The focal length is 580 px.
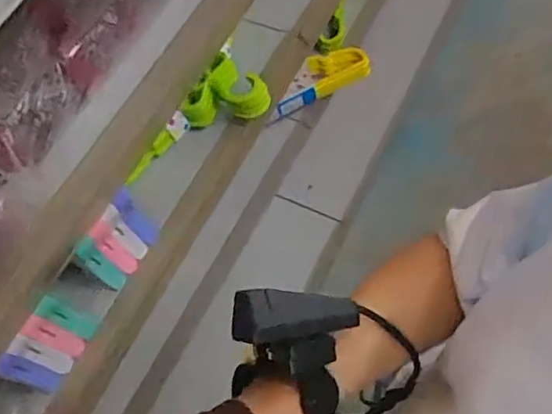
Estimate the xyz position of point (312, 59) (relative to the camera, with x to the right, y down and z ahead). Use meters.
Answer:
(0.076, -0.304, 1.193)

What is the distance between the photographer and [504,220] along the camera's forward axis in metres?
0.36

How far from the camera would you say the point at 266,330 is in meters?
0.32

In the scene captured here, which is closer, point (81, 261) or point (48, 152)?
point (48, 152)

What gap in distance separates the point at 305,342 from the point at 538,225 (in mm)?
147

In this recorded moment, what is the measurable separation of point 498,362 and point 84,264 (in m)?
0.56

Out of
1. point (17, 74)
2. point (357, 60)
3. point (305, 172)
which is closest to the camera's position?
point (17, 74)

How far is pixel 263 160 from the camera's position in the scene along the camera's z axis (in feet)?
3.74

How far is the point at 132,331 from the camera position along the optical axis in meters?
0.94

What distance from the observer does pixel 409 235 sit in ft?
7.17

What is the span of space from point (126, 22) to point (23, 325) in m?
0.35

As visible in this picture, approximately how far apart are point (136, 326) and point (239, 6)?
20.57 inches

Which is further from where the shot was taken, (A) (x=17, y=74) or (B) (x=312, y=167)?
(B) (x=312, y=167)

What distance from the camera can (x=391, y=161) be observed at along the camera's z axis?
2.08 m

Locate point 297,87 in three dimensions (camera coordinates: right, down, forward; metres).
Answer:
(0.042, -0.236, 1.145)

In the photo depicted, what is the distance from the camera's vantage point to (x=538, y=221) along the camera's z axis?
0.32 m

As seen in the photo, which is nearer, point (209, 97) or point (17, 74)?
point (17, 74)

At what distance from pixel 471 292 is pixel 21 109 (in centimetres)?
42.1

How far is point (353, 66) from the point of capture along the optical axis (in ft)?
3.83

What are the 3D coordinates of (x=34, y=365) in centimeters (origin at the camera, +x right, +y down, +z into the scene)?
(-28.3, 18.6, 69.1)

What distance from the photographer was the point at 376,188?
2103mm

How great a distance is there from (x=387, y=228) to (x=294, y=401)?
6.171ft

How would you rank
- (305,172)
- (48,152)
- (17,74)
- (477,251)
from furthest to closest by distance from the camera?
(305,172)
(48,152)
(17,74)
(477,251)
